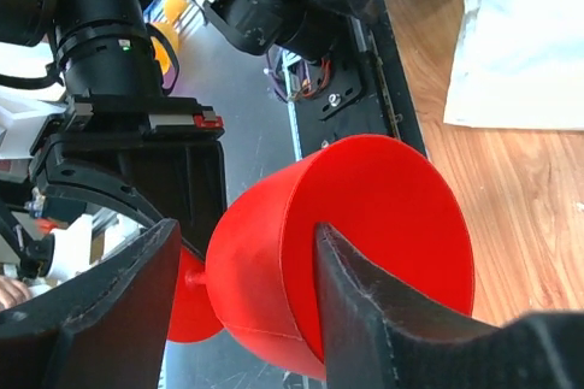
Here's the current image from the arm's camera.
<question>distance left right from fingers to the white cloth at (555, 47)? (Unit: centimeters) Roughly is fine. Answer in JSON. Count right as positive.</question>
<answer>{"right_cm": 21}</answer>
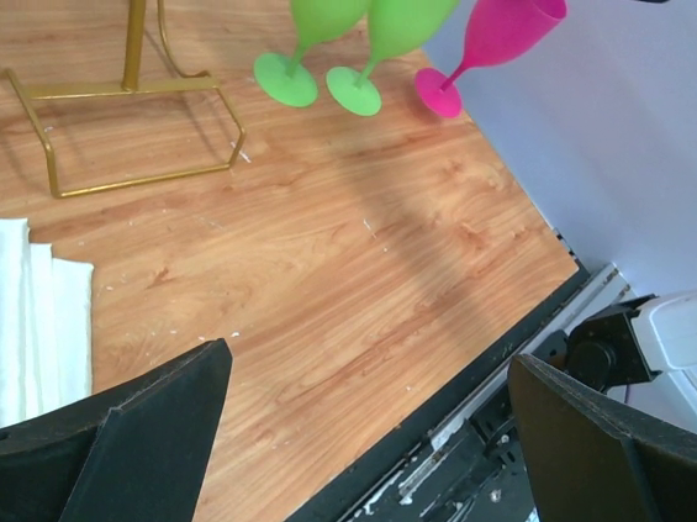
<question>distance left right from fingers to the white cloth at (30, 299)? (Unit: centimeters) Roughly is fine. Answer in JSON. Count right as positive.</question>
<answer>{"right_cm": -22}</answer>
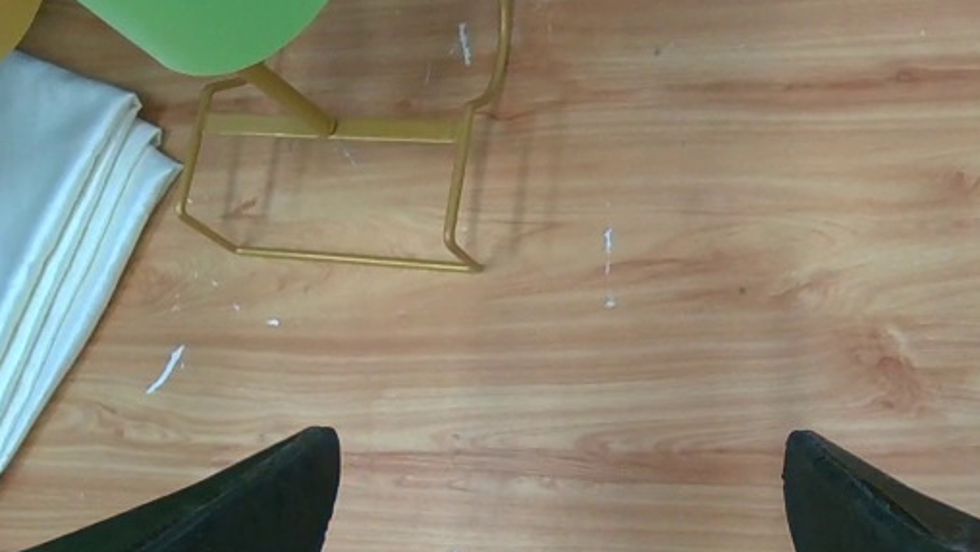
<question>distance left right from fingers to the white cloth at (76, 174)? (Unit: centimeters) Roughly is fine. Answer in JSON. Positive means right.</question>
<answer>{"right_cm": -29}</answer>
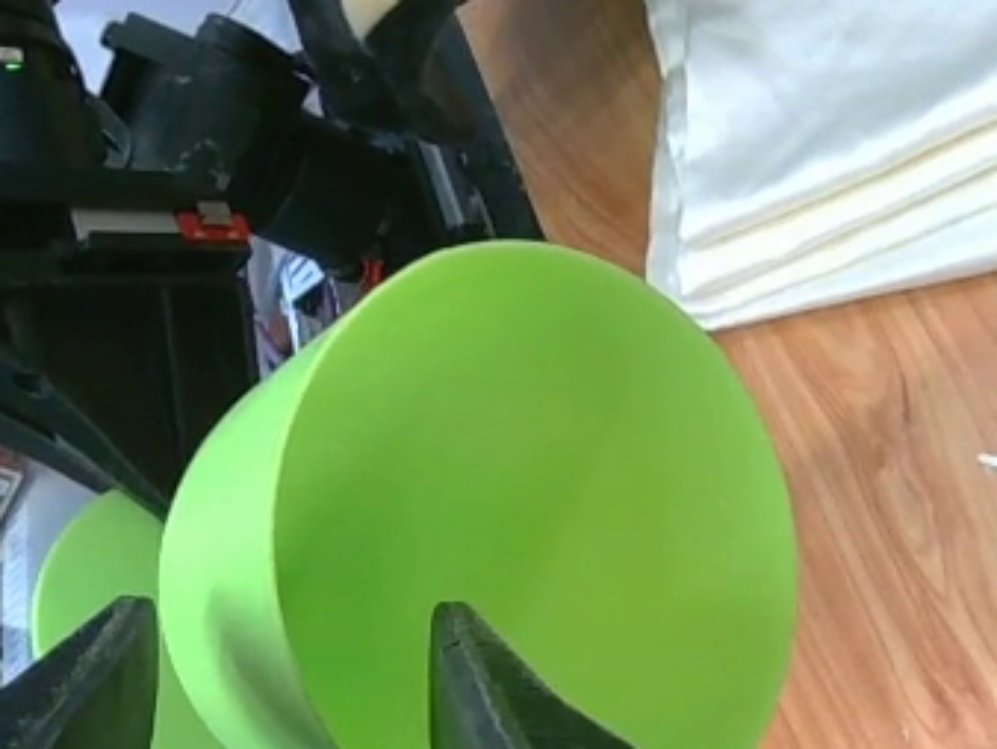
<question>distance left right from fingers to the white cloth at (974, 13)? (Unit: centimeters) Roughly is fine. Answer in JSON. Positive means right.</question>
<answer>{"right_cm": 18}</answer>
